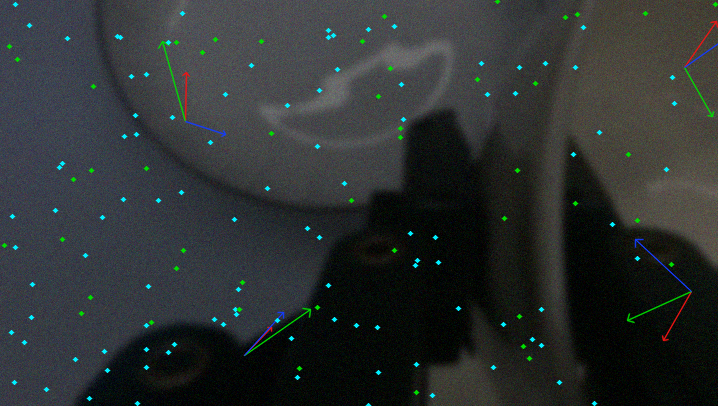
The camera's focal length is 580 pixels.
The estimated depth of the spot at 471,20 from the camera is 26.1 centimetres.
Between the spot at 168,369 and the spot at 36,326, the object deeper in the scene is the spot at 36,326.
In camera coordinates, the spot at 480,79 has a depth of 25.2 centimetres.
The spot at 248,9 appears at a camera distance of 26.3 centimetres.
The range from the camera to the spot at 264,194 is 22.2 centimetres.
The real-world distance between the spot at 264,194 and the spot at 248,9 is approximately 9.3 centimetres.
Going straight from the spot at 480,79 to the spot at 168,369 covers 21.5 centimetres.
